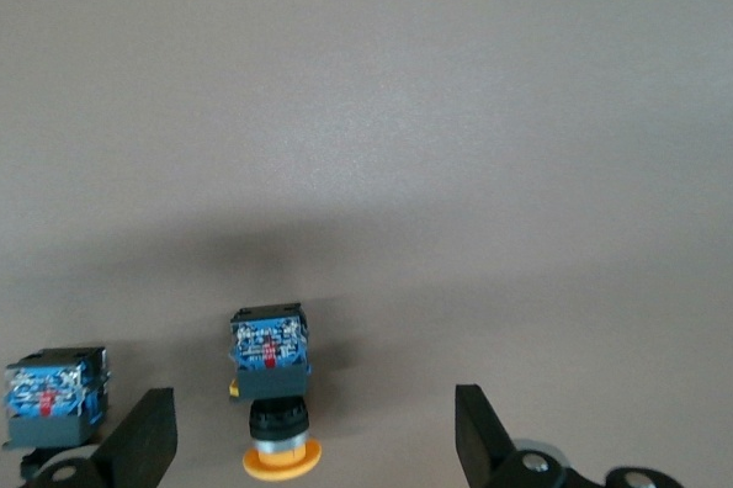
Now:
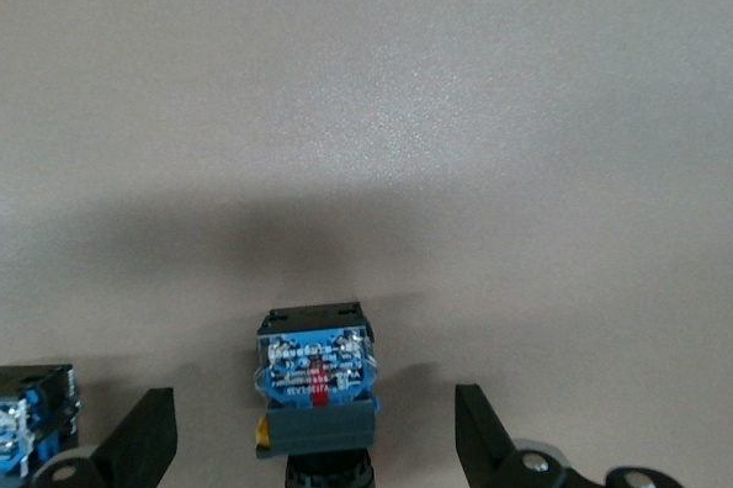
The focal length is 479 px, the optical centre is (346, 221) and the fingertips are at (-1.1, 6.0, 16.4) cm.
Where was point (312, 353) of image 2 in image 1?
[265, 333]
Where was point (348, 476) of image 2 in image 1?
[289, 413]
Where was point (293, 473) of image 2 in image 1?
[253, 413]
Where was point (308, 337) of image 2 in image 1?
[263, 323]
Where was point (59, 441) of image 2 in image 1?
[97, 397]
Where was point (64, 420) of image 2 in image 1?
[100, 384]
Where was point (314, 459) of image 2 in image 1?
[268, 402]
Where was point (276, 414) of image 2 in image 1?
[243, 374]
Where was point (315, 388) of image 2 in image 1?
[267, 356]
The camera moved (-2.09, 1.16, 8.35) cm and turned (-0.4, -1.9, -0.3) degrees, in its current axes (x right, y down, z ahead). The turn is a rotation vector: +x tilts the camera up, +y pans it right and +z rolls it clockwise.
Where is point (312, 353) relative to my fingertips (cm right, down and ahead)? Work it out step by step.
Same point in image 1: (265, 333)
Lens distortion: small
Corrected for the turn = (265, 333) rotated by (0.4, 1.9, 0.3) degrees = (281, 329)
Parallax in x = 281 − 312 = -31 px
Pixels from centre = 281 − 346 = -65 px
Depth = (focal length × move right − pixels from centre × move ahead) / parallax = (479 × (-2.09) − (-65) × 8.35) / (-31) = (-1001.11 − (-542.75)) / (-31) = -458.36 / (-31) = 14.8 cm
Right of the camera = (x − centre x) × depth / focal length = (312 − 346) × 14.8 / 479 = -1.1 cm
Down from the camera = (y − centre y) × depth / focal length = (353 − 221) × 14.8 / 479 = 4.1 cm
From the fingertips = (right, down, depth) − fingertips = (-1.1, 4.1, 14.8) − (-1.1, 6.0, 16.4) = (0.0, -1.9, -1.6) cm
Between the fingers? no
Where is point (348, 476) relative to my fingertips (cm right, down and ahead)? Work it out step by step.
Same point in image 1: (289, 413)
Lens distortion: small
Corrected for the turn = (289, 413) rotated by (0.4, 1.9, 0.3) degrees = (304, 408)
Parallax in y = 408 − 476 = -68 px
Pixels from centre = 408 − 221 = 187 px
Depth = (focal length × move down − pixels from centre × move ahead) / parallax = (479 × 1.16 − 187 × 8.35) / (-68) = (555.64 − 1561.45) / (-68) = -1005.81 / (-68) = 14.8 cm
Right of the camera = (x − centre x) × depth / focal length = (348 − 346) × 14.8 / 479 = 0.1 cm
Down from the camera = (y − centre y) × depth / focal length = (476 − 221) × 14.8 / 479 = 7.9 cm
From the fingertips = (right, down, depth) − fingertips = (0.1, 7.9, 14.8) − (-1.1, 6.0, 16.4) = (1.2, 1.9, -1.6) cm
Between the fingers? maybe
